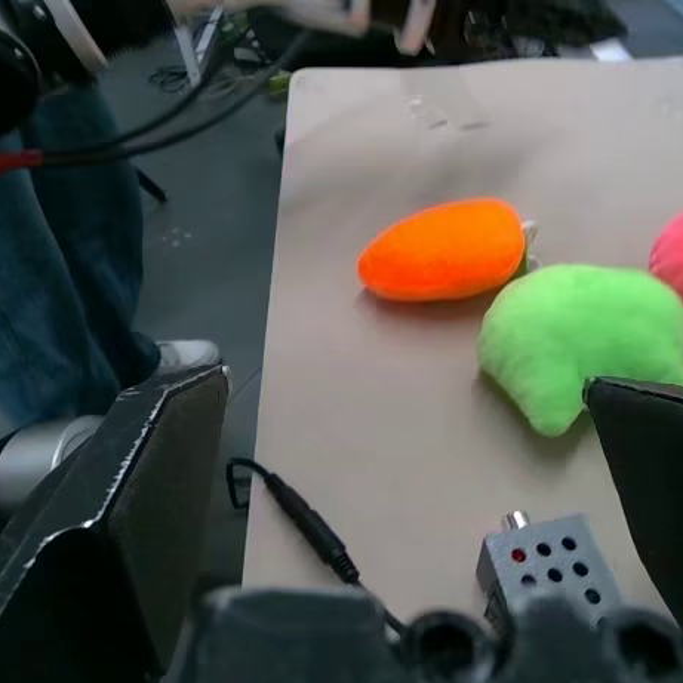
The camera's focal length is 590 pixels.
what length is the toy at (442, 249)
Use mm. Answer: approximately 94 mm
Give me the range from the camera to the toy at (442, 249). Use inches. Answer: approximately 12.4 in
